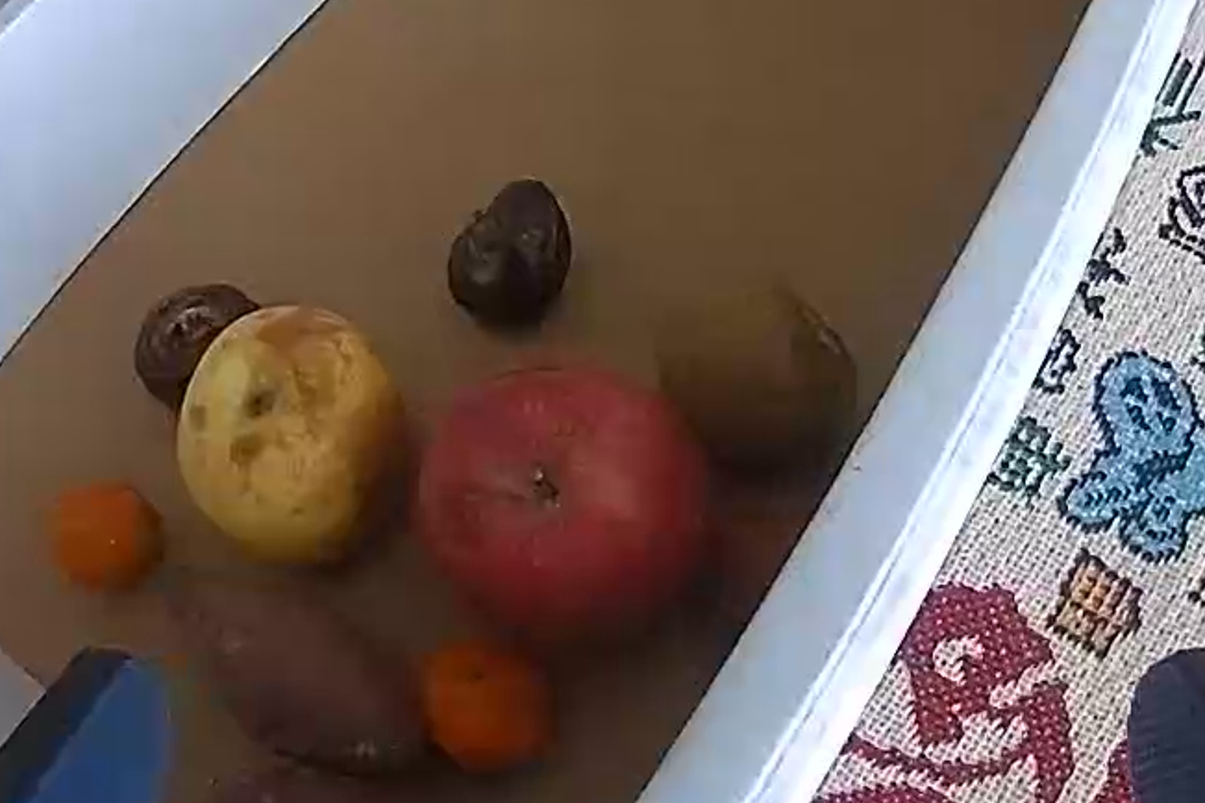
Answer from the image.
**Question:** For a product photo, which of the red apple or the small orange fruit @ [485, 705] would fit in the smaller light tent?
A) the small orange fruit
B) the red apple
**Answer:** A

**Question:** If someone assumed the red apple was exactly as large as the small orange fruit @ [485, 705], would they underestimate or overestimate the size of the red apple?
A) underestimate
B) overestimate
**Answer:** A

